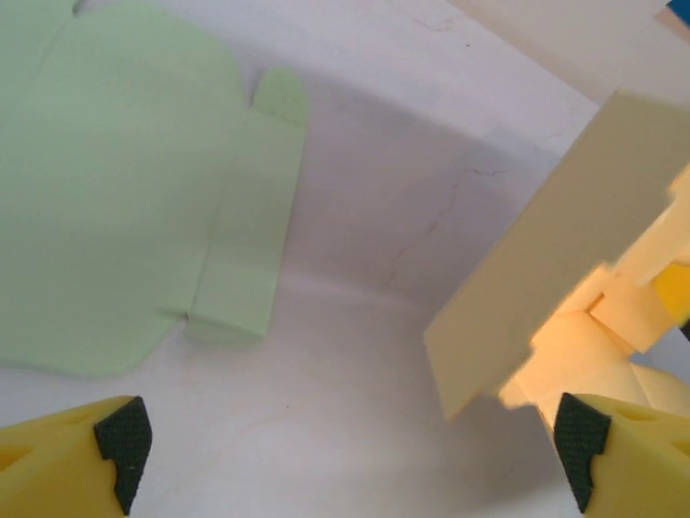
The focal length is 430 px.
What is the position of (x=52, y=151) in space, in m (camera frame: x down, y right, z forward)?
(-0.051, -0.140, 0.201)

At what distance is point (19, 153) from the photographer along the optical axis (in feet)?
0.633

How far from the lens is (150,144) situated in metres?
0.229

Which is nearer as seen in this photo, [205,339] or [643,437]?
[643,437]

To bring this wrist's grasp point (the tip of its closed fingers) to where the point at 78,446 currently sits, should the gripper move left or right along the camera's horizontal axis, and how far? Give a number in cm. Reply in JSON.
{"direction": "left", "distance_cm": 4.7}

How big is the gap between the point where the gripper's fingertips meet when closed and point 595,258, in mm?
70

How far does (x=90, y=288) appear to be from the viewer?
0.190 metres

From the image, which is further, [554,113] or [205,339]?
[554,113]

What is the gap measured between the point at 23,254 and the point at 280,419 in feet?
0.458

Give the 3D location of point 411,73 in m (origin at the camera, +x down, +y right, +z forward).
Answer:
(-0.169, 0.060, 0.388)

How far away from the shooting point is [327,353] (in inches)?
9.61

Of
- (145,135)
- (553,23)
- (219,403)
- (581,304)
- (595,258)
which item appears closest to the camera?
(595,258)

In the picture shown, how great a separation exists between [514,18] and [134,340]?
1.771 ft

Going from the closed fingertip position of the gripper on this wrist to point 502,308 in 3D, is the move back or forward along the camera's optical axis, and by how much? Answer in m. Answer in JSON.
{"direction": "forward", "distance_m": 0.031}

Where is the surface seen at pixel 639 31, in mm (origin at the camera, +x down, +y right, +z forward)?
(-285, 370, 528)

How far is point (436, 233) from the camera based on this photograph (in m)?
0.331

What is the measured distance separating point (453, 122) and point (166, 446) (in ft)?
1.149

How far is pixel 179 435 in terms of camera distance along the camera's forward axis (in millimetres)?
189

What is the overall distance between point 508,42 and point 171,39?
0.434 m

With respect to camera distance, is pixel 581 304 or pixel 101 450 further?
pixel 581 304

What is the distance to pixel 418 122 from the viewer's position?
369mm

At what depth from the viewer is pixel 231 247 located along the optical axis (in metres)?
0.234

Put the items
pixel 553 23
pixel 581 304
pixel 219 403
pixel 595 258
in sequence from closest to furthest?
pixel 595 258
pixel 219 403
pixel 581 304
pixel 553 23

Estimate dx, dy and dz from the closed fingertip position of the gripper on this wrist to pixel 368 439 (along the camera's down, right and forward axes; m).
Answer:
(0.068, 0.011, 0.146)

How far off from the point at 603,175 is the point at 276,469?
0.618 ft

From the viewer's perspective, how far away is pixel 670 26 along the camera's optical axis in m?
0.524

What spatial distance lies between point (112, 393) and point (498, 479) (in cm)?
24.2
